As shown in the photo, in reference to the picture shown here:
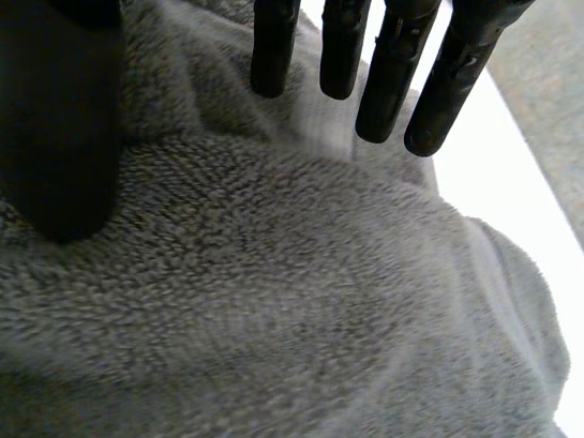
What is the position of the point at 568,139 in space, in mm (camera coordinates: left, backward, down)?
(-372, -583, -107)

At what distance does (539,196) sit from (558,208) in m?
0.05

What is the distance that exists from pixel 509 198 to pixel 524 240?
0.05 metres

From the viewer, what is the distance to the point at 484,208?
16.12 inches

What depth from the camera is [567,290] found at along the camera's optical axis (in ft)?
1.45

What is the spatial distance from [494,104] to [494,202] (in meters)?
0.25

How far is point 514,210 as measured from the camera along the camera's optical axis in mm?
457

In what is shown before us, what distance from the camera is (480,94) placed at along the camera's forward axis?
0.60m

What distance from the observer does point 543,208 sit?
527 mm

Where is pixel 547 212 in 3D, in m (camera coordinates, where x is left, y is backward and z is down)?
(-0.310, -0.526, -0.008)

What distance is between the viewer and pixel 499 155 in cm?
51.6

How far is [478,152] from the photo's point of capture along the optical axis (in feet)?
1.55

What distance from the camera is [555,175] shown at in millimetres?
586

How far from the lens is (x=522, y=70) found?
0.65 metres

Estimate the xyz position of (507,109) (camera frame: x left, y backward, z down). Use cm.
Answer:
(-32.4, -64.6, -16.5)

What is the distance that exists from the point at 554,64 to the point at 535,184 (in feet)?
0.65
